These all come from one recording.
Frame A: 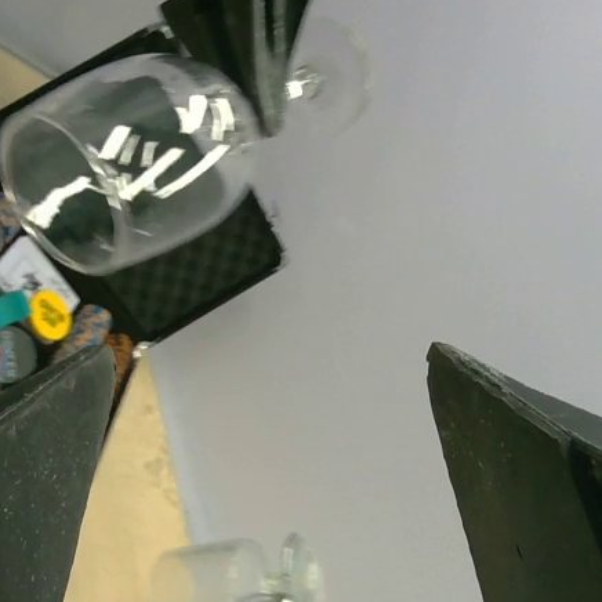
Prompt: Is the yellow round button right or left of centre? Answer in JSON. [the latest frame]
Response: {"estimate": "left"}

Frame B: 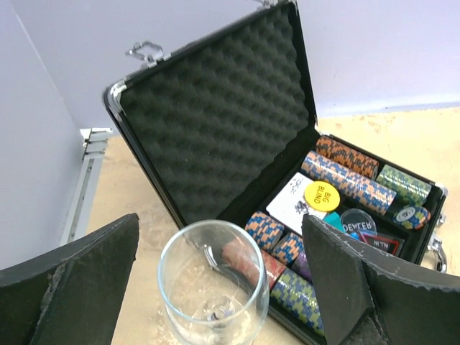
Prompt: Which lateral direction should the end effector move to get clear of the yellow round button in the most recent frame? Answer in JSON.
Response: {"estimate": "left"}

